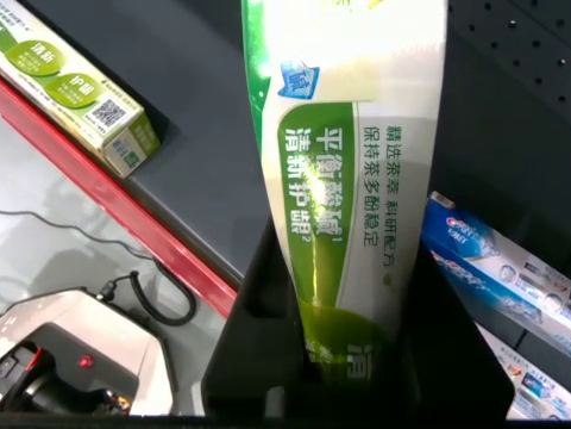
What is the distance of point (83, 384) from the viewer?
0.907 m

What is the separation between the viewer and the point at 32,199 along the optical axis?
47.79 inches

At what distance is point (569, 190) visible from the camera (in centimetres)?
32.3

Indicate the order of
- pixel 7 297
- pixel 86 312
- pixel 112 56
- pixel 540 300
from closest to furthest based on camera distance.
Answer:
pixel 540 300 < pixel 112 56 < pixel 86 312 < pixel 7 297

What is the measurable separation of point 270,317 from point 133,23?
0.321 m

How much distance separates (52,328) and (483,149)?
3.200 ft

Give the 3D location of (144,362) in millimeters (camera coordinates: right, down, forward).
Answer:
(-320, 338, 919)

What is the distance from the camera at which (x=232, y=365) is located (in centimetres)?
7.4

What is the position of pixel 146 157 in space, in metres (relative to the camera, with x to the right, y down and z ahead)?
(-0.100, -0.041, 0.292)

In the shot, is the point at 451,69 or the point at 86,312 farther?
the point at 86,312

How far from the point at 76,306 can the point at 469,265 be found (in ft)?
3.045

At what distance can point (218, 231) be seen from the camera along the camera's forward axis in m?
0.277

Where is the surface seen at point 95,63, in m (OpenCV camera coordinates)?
(-0.146, -0.117, 0.311)

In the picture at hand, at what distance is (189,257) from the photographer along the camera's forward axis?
0.283 meters

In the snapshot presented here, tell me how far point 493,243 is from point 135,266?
1092mm

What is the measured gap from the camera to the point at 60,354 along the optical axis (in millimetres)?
920

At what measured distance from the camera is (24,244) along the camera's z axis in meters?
1.188

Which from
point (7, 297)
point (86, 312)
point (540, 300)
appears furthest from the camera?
point (7, 297)

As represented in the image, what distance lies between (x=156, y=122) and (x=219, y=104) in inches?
1.93

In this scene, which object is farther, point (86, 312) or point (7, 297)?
point (7, 297)

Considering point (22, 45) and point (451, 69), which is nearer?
point (22, 45)

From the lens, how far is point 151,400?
90.1 centimetres

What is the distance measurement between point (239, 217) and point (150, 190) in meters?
0.066
